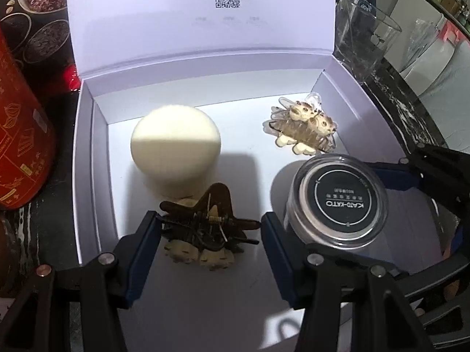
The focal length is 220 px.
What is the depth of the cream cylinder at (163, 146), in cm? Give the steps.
True size ≈ 5.1 cm
Edges: (131, 133), (213, 167)
Size in pixels = √((213 - 131)² + (167 - 133)²) = 89 px
Distance = focal length · true size / size in pixels = 220 · 5.1 / 89 = 12.6 cm
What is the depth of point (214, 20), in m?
0.139
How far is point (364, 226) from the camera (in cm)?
10.0
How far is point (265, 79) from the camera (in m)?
0.190
